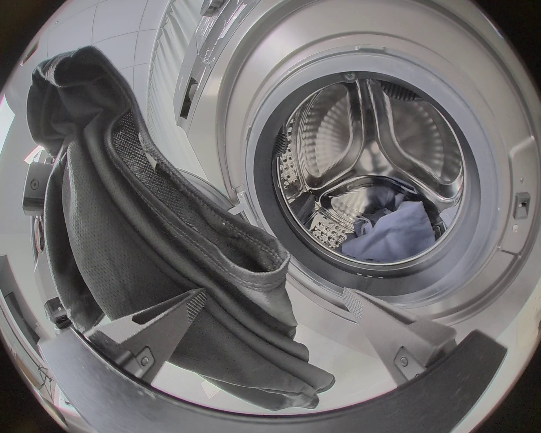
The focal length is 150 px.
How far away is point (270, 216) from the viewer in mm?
281

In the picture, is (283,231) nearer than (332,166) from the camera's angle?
Yes

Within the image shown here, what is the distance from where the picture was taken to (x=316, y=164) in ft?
1.516

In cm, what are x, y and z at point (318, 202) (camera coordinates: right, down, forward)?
(17.8, -5.2, 52.5)

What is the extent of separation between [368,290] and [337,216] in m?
0.331

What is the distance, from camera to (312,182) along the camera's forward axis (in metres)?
0.500

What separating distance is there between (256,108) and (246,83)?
0.141ft

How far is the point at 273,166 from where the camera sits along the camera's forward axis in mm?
260

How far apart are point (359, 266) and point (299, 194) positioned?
0.319 m

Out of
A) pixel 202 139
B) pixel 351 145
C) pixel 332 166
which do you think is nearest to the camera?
pixel 202 139

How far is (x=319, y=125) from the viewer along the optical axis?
0.389 m

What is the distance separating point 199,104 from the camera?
0.667 ft

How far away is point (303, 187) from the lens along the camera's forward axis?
52.4 centimetres

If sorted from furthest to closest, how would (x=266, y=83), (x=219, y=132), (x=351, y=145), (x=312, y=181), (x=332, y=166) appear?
(x=312, y=181)
(x=332, y=166)
(x=351, y=145)
(x=219, y=132)
(x=266, y=83)

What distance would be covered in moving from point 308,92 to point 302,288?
1.164ft

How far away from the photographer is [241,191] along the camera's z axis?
286 mm

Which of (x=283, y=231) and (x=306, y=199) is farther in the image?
(x=306, y=199)

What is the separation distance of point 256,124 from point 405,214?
1.098 feet

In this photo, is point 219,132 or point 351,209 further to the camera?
point 351,209

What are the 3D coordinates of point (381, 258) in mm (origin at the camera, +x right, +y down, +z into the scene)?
(229, 88, 251)

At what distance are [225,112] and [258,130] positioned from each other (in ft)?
0.265

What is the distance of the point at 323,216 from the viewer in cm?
51.1

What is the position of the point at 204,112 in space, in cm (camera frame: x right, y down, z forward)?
(-11.3, -17.9, 20.7)
